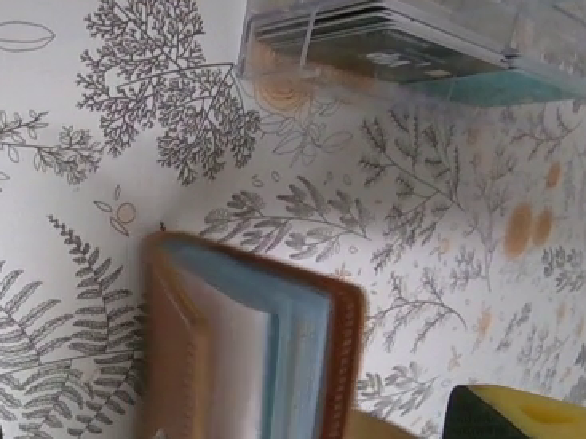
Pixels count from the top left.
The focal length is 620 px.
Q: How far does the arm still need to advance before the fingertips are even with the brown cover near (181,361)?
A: 7.9 centimeters.
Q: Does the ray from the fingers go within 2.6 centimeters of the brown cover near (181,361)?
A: Nope.
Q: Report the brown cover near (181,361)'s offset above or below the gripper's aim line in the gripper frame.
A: 5.9 centimeters down.
